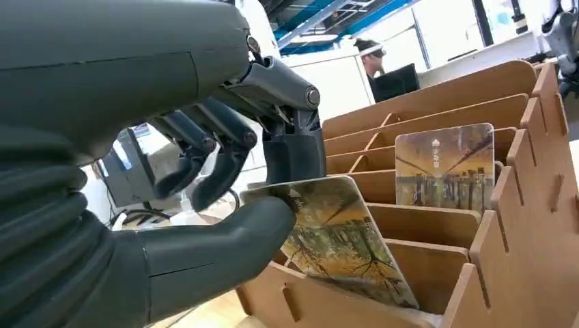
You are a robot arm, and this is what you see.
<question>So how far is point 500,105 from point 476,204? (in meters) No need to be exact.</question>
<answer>0.06 meters or so.</answer>
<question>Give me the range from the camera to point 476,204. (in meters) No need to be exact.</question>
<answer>Depth: 0.14 meters.</answer>
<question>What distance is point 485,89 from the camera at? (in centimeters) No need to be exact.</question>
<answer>It's 18 centimeters away.</answer>
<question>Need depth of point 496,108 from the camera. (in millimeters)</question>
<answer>Depth: 162 millimeters.</answer>
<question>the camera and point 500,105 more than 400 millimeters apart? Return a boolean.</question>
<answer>false</answer>
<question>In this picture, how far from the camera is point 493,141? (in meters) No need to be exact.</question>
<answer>0.13 meters or so.</answer>
